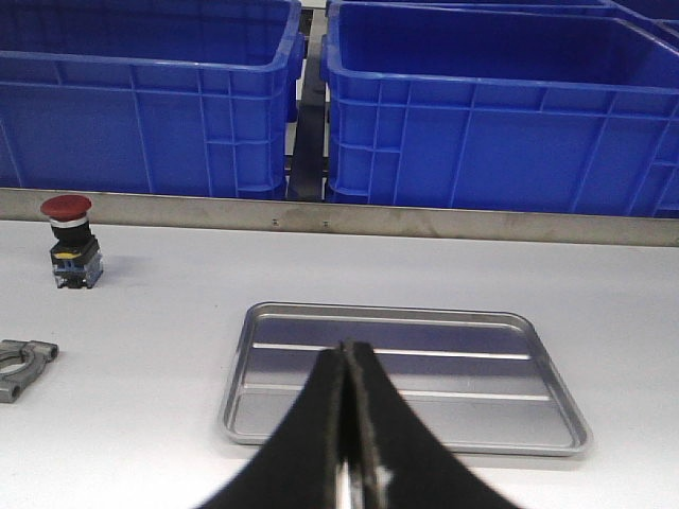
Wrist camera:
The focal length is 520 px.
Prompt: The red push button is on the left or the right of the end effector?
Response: Left.

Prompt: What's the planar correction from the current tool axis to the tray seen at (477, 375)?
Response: Right by 10.0 centimeters, then down by 15.8 centimeters.

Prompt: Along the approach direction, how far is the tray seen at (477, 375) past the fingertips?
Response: 23.2 centimeters.

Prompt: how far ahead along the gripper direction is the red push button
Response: 32.2 centimeters.

